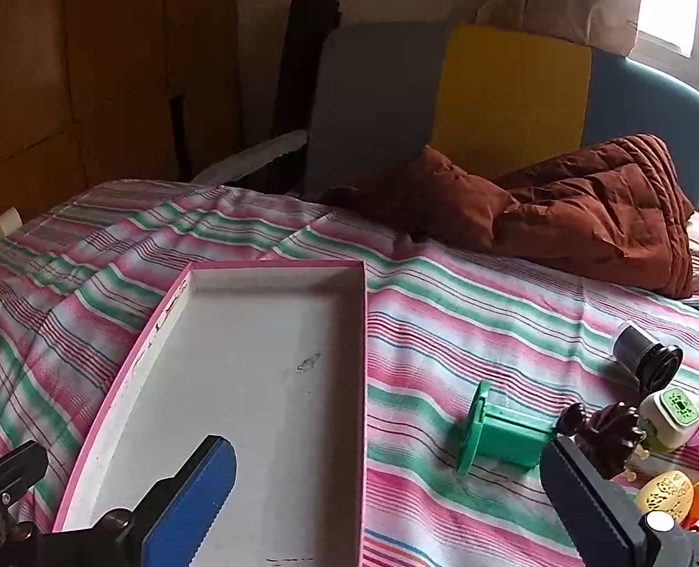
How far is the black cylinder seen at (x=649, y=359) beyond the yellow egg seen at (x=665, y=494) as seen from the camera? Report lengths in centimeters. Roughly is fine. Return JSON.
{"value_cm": 9}
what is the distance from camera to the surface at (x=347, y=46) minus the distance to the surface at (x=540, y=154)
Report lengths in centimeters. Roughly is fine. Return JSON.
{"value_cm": 14}
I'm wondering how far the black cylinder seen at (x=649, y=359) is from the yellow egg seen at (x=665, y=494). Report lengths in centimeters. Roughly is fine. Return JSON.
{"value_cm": 13}
